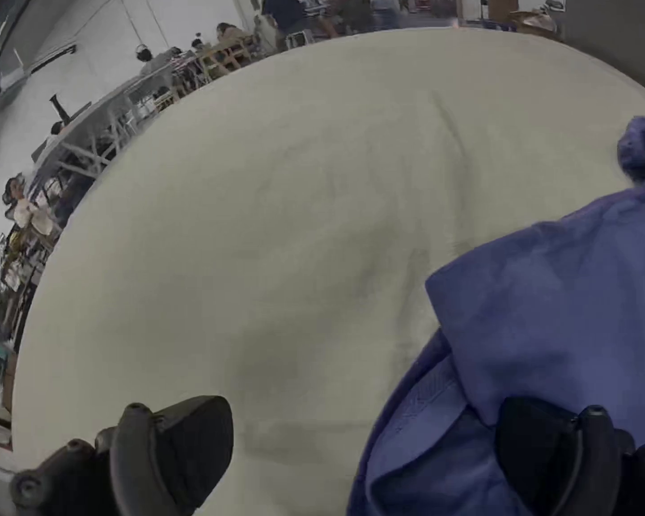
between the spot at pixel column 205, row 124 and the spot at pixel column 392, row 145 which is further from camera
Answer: The spot at pixel column 205, row 124 is deeper.
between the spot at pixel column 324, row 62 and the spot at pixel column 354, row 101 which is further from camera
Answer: The spot at pixel column 324, row 62 is deeper.
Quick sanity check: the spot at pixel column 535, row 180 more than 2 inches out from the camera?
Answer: Yep
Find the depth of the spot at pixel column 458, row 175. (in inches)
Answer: Maybe 7 inches.
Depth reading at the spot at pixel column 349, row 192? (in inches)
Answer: Roughly 8 inches.
